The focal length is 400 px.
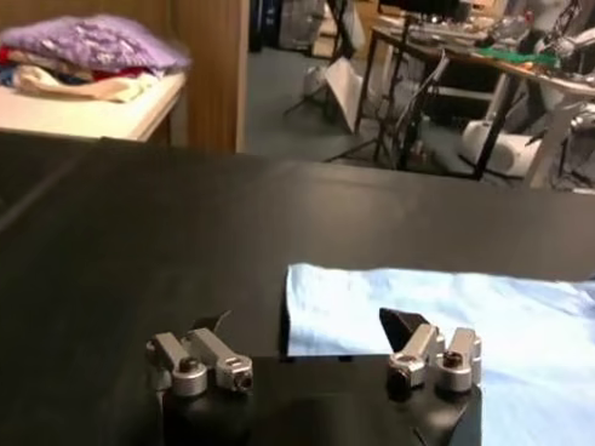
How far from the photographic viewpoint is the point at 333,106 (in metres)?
3.380

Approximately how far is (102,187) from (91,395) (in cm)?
24.2

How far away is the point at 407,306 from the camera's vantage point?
312 mm

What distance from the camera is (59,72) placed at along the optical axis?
0.621m

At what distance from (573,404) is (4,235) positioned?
43.4cm

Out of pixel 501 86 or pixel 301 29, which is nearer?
pixel 501 86

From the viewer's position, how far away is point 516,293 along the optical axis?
34.5 centimetres

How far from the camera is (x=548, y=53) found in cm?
227.9

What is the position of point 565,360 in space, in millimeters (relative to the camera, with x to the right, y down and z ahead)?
(194, 99, 287)

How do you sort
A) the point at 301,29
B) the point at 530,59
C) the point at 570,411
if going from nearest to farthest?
the point at 570,411
the point at 530,59
the point at 301,29

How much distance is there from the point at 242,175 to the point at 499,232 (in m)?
0.295

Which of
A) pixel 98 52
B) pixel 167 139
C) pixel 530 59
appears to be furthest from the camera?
pixel 530 59

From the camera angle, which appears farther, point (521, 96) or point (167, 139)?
point (521, 96)

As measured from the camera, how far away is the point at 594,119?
155.0 cm

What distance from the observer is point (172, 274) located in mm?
308

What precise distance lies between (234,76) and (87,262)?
67.2 cm

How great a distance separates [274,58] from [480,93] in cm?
264.2

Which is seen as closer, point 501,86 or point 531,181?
point 531,181

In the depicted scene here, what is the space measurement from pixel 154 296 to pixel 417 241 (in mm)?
251

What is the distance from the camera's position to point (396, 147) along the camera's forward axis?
7.407 feet

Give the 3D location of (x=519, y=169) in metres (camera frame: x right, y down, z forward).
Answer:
(1.472, -0.357, 2.646)

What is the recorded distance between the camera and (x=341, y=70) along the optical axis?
3.135m

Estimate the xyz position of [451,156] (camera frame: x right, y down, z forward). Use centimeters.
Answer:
(113.9, -48.8, 295.6)
